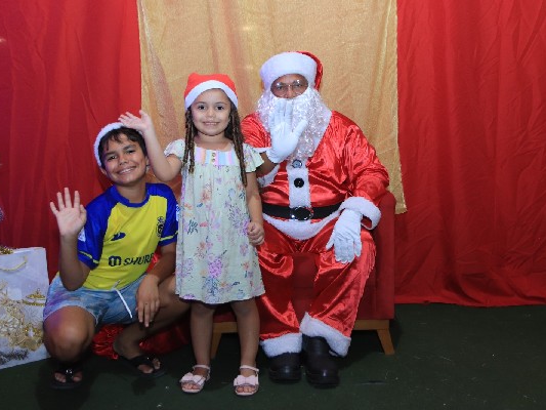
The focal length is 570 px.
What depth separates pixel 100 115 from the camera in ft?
9.40

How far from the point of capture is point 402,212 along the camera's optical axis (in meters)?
3.05

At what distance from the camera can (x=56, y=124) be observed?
2.85m

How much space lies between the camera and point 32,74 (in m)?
2.80

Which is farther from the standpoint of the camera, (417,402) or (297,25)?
(297,25)

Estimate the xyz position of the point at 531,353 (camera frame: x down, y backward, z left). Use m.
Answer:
(0.63, -2.43, -1.10)

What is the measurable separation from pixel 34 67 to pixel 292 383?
192 centimetres

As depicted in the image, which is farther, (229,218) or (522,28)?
(522,28)

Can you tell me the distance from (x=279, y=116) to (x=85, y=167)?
3.54 ft

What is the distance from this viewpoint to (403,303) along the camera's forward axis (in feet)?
10.3

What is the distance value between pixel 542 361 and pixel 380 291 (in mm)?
714

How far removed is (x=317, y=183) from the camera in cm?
255

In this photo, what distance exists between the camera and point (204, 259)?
2.11 metres

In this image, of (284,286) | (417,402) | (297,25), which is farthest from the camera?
(297,25)

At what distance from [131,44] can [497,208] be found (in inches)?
82.0

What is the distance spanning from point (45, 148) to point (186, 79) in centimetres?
77

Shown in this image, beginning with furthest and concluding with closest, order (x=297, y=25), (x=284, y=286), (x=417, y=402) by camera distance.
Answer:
(x=297, y=25)
(x=284, y=286)
(x=417, y=402)

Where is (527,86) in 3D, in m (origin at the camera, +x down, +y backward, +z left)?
(-0.62, -2.99, -1.33)

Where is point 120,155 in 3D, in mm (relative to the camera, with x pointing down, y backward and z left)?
(-190, -2204, 583)

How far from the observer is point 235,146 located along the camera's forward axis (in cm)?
220

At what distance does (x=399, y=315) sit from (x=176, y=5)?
1.92 metres

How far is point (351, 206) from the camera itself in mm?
2387
